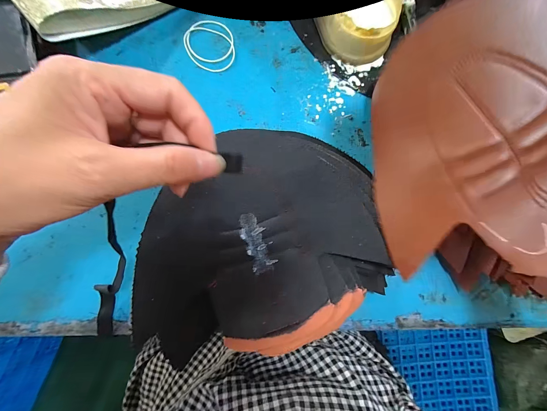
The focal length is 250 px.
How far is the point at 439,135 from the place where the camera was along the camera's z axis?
0.181 meters

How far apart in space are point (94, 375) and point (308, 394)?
3.184 ft

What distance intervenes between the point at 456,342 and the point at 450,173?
74.1cm

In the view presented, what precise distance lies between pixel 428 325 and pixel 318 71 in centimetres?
30.9

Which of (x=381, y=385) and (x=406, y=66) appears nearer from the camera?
(x=406, y=66)

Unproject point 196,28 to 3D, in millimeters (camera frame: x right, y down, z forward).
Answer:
(-89, -202, 283)

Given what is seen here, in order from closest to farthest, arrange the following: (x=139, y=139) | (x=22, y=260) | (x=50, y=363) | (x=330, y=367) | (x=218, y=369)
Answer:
(x=139, y=139)
(x=22, y=260)
(x=330, y=367)
(x=218, y=369)
(x=50, y=363)

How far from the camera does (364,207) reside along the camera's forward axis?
0.680 ft

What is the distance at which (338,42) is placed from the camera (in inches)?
10.85

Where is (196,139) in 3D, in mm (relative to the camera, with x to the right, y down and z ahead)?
(-42, -36, 136)

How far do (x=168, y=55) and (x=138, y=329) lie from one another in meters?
0.273

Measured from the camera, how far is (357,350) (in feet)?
1.047

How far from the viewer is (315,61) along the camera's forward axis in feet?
0.963

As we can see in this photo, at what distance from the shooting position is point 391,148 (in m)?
0.202

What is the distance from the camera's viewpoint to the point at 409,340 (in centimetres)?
66.9

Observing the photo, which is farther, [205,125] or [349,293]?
[349,293]

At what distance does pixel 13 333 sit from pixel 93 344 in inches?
32.71

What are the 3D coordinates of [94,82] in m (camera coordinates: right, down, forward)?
(-0.078, -0.053, 0.108)

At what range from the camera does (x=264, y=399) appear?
0.242 meters

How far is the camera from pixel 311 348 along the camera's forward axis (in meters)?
0.299

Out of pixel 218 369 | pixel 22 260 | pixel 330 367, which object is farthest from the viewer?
pixel 218 369

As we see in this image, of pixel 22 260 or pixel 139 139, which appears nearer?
pixel 139 139

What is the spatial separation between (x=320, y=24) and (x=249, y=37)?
84 mm
